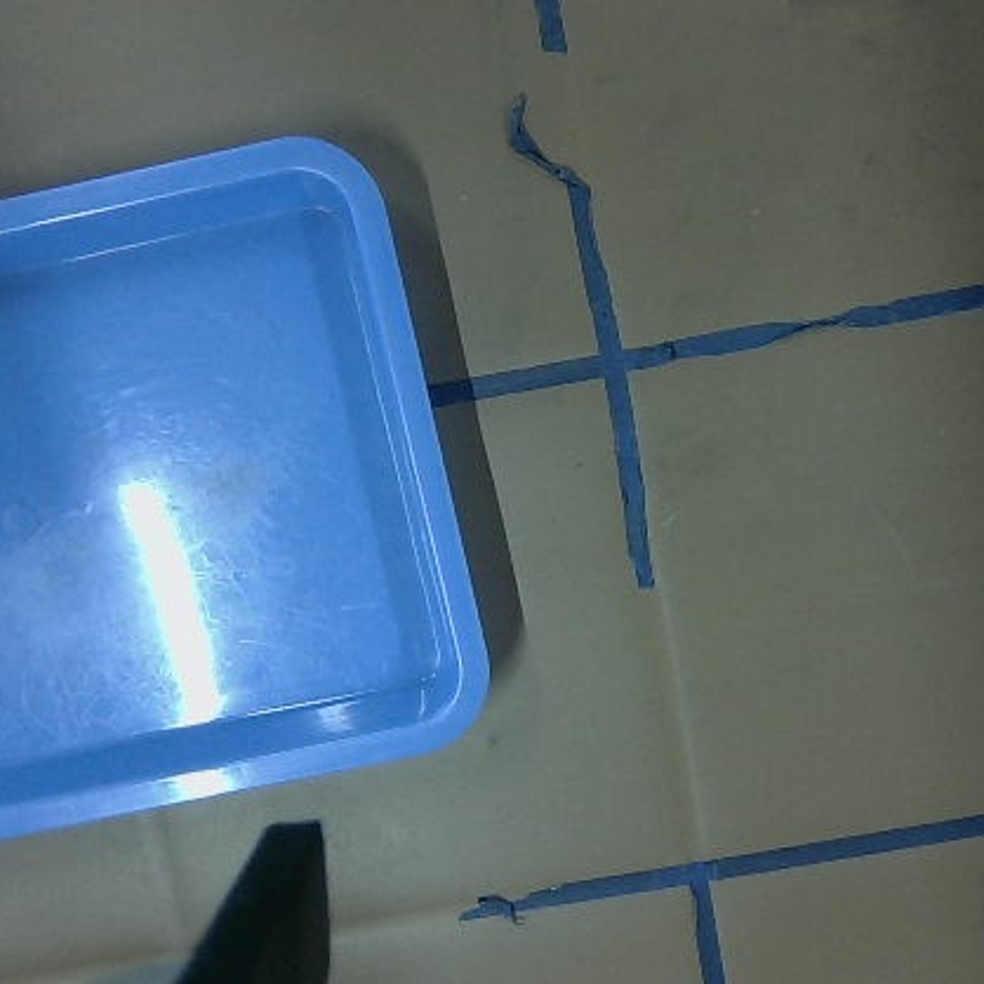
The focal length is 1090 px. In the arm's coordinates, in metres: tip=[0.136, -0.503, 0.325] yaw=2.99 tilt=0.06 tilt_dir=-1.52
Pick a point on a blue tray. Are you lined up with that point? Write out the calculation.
Blue tray: at (140, 552)
Where the gripper would land: (611, 539)
Offset right in the image ~ -0.212 m
Offset up in the image ~ -0.001 m
Image right, in the arm's axes = (cos(yaw), sin(yaw)) = (cos(2.99), sin(2.99)) = (-0.989, 0.151)
Image up, in the arm's axes = (-sin(yaw), cos(yaw)) = (-0.151, -0.989)
Move = offset right * image right + offset up * image up = -0.212 * (-0.989, 0.151) + (-0.001) * (-0.151, -0.989) = (0.210, -0.031) m
Goal = tip + move = (0.136, -0.503) + (0.210, -0.031) = (0.346, -0.534) m
Distance to move = sqrt(0.210**2 + (-0.031)**2) = 0.212 m
Lined up (within 0.02 m)? 0.212 >= 0.02, so no
